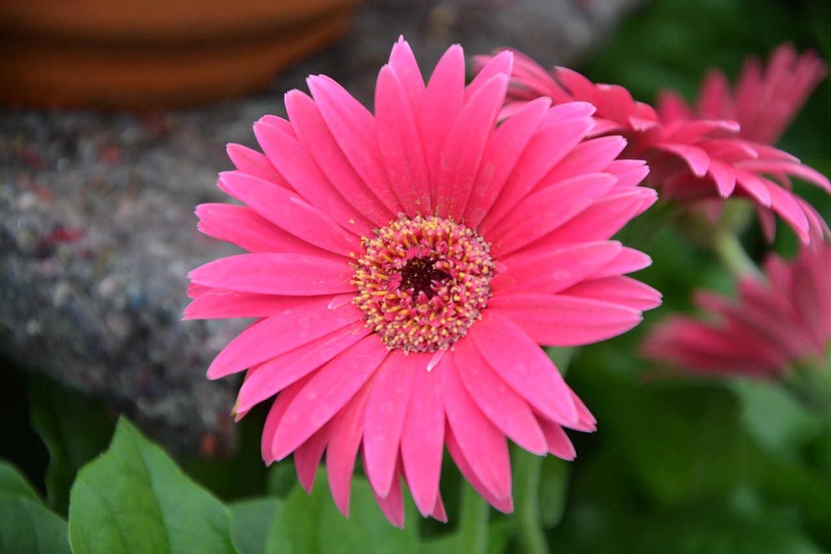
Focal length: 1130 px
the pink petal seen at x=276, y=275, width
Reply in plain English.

0.007 m, roughly.

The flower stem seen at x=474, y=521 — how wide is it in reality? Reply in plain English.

Close to 0.006 m.

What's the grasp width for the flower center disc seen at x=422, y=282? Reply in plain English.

Around 0.028 m, I'd say.

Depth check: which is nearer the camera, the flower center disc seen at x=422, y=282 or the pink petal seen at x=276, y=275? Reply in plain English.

The pink petal, it seems.

